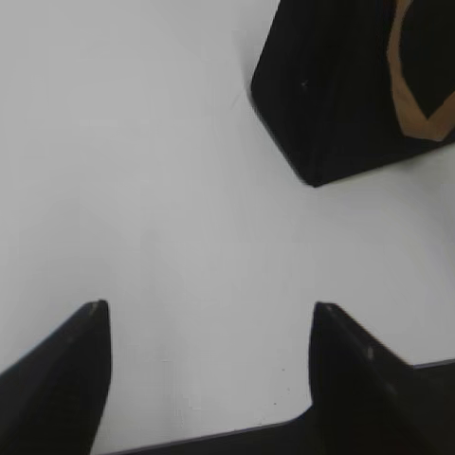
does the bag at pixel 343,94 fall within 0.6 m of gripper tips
yes
